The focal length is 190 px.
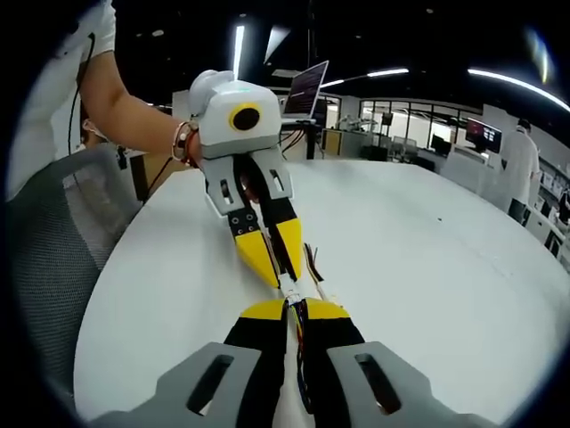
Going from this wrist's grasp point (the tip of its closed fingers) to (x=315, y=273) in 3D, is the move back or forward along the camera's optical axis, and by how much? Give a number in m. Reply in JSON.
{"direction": "forward", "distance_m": 0.059}

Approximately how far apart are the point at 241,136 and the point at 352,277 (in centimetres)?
17.1

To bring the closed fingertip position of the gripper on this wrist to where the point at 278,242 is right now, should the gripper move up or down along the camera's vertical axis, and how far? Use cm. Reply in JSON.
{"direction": "up", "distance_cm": 3.4}

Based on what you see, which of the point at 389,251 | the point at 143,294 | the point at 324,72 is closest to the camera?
the point at 143,294

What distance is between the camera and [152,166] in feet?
4.790

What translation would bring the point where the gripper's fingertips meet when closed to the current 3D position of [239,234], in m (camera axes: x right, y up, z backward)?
(-0.052, 0.042, -0.014)

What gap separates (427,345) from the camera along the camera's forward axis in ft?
0.334

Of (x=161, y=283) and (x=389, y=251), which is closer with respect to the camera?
(x=161, y=283)

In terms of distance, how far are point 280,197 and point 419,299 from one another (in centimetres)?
17.8

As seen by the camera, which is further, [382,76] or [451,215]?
[382,76]

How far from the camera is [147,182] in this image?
152.7 centimetres

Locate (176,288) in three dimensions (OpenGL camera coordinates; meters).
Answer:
(-0.116, -0.072, -0.156)

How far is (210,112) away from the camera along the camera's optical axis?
11.2 cm

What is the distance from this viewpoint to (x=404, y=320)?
0.429ft

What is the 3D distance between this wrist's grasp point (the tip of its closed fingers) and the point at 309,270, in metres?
0.067

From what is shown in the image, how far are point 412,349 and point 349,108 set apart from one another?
6947mm

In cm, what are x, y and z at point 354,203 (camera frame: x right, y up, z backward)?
(12.3, 2.6, -35.3)

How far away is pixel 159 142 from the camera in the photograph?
211 mm

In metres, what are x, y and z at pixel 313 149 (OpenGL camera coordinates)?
(0.101, 0.312, -0.826)

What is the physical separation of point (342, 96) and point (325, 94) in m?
0.595

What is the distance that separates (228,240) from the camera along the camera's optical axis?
0.770 ft

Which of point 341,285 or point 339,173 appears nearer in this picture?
point 341,285

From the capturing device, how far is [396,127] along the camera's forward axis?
192.91 inches

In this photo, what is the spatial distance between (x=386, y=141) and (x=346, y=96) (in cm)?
227.2

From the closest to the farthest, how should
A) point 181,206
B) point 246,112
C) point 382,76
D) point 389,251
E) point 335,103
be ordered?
1. point 246,112
2. point 389,251
3. point 181,206
4. point 382,76
5. point 335,103

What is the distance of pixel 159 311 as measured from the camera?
0.418 feet

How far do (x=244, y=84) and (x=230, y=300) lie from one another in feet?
0.612
